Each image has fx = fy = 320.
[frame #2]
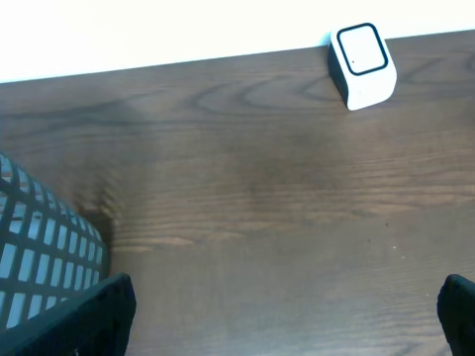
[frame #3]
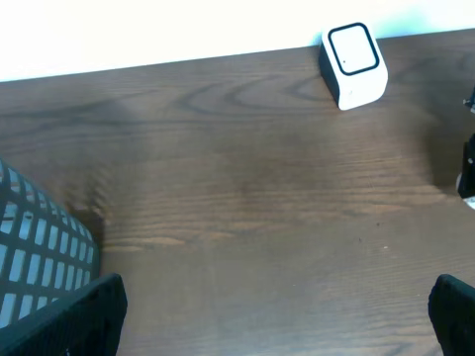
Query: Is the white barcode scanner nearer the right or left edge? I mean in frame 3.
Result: right
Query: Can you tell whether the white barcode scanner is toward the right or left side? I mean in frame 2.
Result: right
